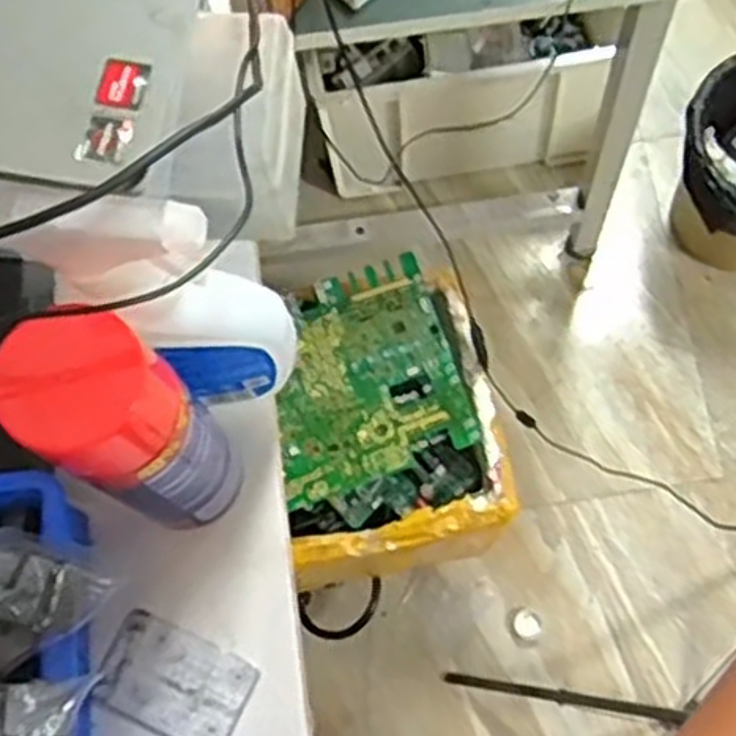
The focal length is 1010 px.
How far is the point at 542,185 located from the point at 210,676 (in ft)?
4.304

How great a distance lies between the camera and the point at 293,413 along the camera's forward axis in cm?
118.1

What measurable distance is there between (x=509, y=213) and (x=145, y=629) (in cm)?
113.1

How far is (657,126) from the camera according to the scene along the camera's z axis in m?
1.848

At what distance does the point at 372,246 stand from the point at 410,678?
0.647m

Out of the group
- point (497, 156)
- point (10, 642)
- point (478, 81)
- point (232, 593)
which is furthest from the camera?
point (497, 156)

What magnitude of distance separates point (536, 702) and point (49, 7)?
1.279m

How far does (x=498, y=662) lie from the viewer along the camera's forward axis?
1463 mm

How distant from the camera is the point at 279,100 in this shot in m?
0.579

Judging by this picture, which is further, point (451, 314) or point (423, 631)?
point (423, 631)

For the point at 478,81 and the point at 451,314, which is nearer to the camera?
the point at 451,314

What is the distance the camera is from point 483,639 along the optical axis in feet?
4.839

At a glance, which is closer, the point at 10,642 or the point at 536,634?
the point at 10,642

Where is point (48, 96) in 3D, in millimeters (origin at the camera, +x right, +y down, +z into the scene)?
(-115, -98, 374)

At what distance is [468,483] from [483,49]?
728mm

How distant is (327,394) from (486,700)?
0.573m

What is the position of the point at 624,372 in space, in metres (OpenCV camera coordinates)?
(0.413, 0.008, 1.594)

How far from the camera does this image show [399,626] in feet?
4.903

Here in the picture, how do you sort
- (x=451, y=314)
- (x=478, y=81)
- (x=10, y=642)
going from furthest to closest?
(x=478, y=81)
(x=451, y=314)
(x=10, y=642)

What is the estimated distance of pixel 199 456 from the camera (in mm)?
518

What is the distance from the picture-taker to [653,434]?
1.573 meters

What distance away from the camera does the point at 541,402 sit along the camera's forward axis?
1.615m

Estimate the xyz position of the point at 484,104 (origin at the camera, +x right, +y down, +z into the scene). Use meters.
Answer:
(0.173, -0.389, 1.489)
